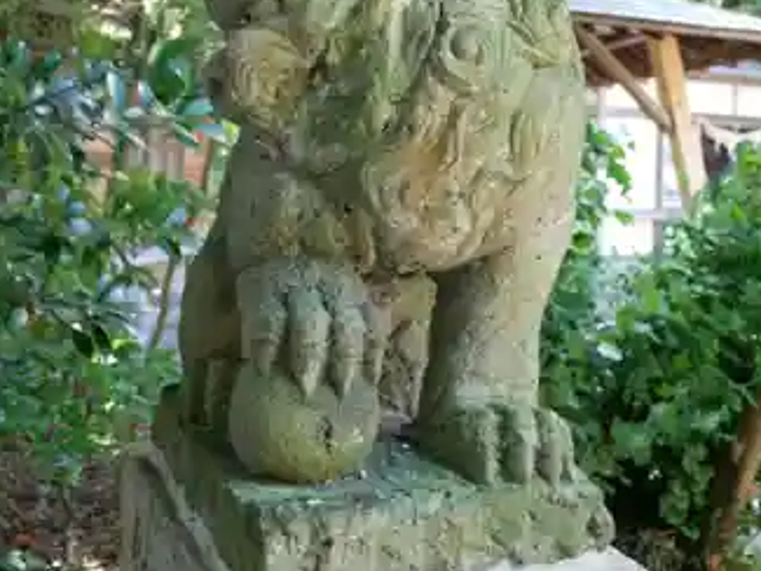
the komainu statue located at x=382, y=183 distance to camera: 6.5 feet.
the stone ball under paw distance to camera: 6.3 feet.
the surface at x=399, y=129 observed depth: 6.4 feet.
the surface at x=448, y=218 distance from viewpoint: 6.5 feet.
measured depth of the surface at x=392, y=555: 6.3 feet.
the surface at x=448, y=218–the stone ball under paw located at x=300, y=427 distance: 1.0 feet.
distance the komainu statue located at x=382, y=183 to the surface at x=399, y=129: 0.2 feet.
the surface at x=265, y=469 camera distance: 6.4 feet.
